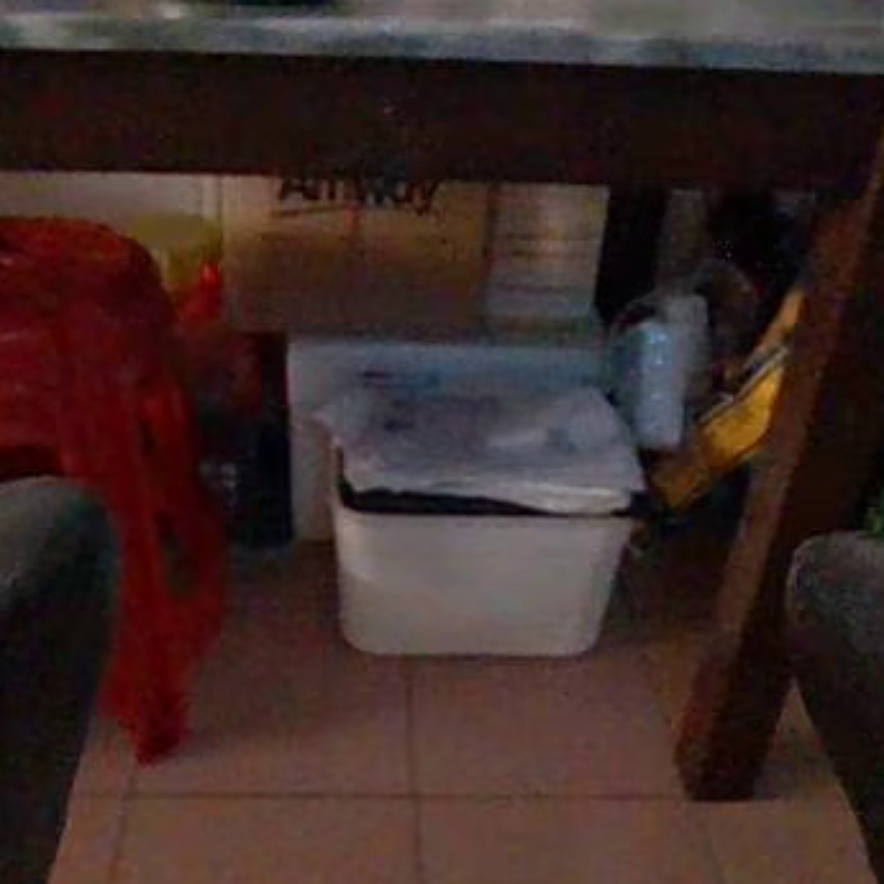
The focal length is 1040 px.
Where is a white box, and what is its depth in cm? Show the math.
Location: (439, 575)
Edges: (338, 573), (609, 594)
Size in the image = sqrt((609 - 338)**2 + (594 - 573)**2) = 272 px
Physical size ~ 29.5 cm
Depth = focal length * physical size / size in the image = 1040 * 29.5 / 272 = 112.8 cm
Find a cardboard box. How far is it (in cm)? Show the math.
Location: (329, 254)
Edges: (224, 256), (485, 256)
Size in the image = 485 - 224 = 261 px
Physical size ~ 29.4 cm
Depth = focal length * physical size / size in the image = 1040 * 29.4 / 261 = 117.1 cm
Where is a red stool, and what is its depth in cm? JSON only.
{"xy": [1, 360], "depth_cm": 83.7}
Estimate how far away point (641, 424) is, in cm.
115.8
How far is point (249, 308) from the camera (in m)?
1.20
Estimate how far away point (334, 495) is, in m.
1.07
